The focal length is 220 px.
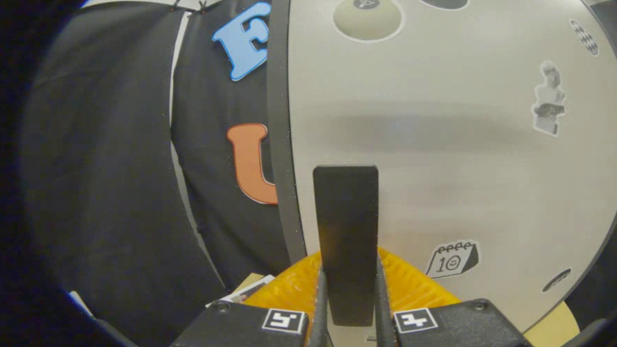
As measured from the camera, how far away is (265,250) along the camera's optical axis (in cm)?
74.6

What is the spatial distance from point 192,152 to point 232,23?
64.0cm

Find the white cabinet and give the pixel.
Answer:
(451,154)

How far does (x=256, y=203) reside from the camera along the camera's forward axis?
0.723 metres

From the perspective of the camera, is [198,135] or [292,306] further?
[198,135]

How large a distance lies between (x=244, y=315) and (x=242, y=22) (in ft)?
3.357

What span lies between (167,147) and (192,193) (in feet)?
0.748

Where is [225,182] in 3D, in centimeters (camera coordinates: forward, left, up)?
(75.1, 29.4, -4.0)

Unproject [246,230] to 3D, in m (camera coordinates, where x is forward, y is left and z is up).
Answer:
(0.756, 0.228, -0.233)

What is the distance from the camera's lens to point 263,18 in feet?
2.189

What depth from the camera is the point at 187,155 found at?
2.556ft

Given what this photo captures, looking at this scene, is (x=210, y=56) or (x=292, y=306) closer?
(x=292, y=306)

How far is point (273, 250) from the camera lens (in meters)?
0.735

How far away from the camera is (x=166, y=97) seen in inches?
28.60

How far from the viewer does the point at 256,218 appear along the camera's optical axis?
0.733 metres

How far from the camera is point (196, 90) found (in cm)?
75.2

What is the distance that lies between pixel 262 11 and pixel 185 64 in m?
0.413

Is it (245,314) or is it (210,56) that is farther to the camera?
(210,56)
